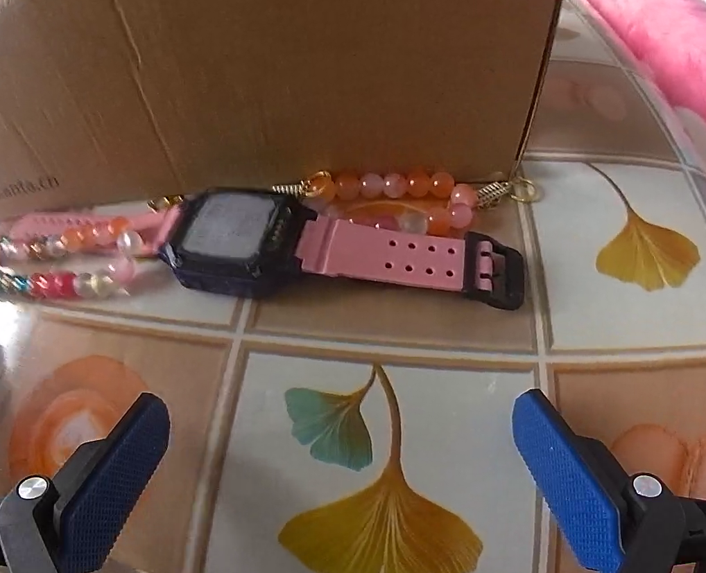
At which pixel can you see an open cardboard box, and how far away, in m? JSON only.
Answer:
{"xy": [218, 53], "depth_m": 0.104}

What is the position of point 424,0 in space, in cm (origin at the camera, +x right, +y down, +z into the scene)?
(1.8, -7.1, 8.8)

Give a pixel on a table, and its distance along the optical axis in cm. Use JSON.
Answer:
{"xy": [642, 310], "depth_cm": 12.9}

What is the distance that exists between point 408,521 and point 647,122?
230 millimetres

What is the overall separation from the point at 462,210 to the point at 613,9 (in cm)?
37.3

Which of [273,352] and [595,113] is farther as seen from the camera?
[595,113]

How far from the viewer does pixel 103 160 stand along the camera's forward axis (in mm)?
143

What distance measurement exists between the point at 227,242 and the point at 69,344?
0.080 m

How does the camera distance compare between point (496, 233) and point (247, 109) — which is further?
point (496, 233)

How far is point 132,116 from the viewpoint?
0.124m

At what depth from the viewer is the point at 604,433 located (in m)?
0.110

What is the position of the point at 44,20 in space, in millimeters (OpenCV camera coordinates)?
(-95, -82, 86)

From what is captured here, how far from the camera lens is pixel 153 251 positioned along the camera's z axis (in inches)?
5.88

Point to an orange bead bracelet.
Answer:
(400, 192)

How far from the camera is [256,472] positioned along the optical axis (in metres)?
0.114

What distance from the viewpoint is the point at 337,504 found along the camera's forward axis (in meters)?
0.108

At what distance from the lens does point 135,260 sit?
0.155m

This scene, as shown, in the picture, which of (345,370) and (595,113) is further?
(595,113)

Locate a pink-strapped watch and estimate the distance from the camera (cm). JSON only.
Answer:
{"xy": [260, 247], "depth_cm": 13.0}

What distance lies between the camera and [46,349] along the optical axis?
13.8 centimetres

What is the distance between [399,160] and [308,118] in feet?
0.111
